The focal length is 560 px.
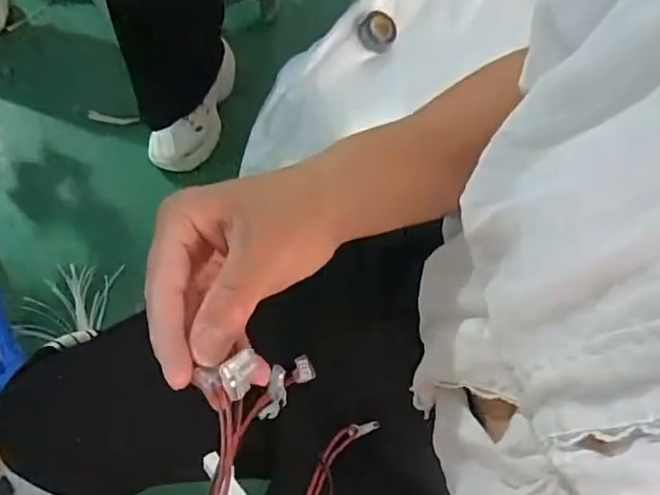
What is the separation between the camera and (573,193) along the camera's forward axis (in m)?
0.242

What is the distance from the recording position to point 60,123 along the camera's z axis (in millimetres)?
1093

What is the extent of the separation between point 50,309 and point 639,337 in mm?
994

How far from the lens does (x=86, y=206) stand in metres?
1.060

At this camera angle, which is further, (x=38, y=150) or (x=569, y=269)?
(x=38, y=150)

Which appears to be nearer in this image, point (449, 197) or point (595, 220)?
point (595, 220)

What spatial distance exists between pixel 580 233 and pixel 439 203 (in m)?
0.123

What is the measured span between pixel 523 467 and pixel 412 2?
767 mm

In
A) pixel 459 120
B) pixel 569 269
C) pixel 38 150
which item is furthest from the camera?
pixel 38 150

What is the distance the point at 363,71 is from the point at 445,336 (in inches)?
24.15

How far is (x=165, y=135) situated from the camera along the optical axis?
3.357 feet

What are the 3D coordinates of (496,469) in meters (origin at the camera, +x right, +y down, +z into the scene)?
(0.091, 0.126, 0.314)

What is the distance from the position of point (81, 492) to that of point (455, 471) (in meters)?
0.356

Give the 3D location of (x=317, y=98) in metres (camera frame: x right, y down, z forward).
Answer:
(-0.027, -0.213, 0.868)

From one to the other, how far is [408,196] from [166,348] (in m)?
0.176

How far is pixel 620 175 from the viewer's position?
22.5cm

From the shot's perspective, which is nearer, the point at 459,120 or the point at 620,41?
the point at 620,41

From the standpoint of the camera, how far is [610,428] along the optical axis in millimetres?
233

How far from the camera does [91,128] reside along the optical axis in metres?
1.120

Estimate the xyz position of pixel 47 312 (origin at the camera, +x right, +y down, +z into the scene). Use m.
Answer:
(-0.534, 0.122, 0.975)

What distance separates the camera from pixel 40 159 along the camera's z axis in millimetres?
1088

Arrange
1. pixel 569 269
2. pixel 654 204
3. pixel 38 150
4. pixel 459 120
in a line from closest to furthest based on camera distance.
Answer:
pixel 654 204 → pixel 569 269 → pixel 459 120 → pixel 38 150

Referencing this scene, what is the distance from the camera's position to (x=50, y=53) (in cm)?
124.9
